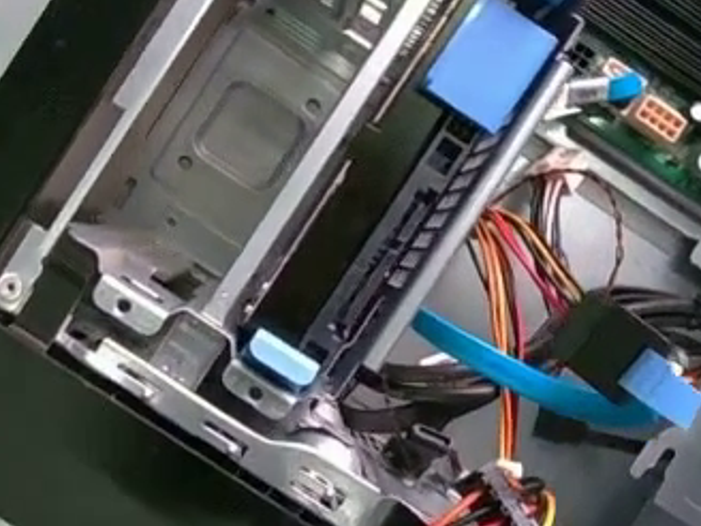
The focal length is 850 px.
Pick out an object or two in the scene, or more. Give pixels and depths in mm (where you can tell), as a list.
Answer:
- blue data cable (539, 388)
- disk (422, 225): 206 mm

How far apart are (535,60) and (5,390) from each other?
0.138 meters

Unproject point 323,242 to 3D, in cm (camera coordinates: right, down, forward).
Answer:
(-0.7, -0.5, 19.8)

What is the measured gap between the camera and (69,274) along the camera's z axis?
0.581ft

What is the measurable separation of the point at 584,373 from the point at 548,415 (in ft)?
0.722

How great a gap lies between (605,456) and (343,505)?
0.676ft

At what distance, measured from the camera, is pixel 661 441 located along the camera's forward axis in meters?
0.306

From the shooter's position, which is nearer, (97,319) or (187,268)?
(97,319)

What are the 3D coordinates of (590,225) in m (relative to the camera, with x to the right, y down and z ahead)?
(0.098, -0.015, 0.354)

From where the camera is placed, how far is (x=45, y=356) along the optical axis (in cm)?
17.4

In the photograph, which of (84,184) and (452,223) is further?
(452,223)

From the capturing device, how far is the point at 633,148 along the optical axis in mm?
345

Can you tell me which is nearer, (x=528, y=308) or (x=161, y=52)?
(x=161, y=52)

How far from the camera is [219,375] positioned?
19.5 cm

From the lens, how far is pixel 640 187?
1.161ft

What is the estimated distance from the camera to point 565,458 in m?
0.361

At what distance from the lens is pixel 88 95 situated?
172mm

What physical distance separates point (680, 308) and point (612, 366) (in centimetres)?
17.9
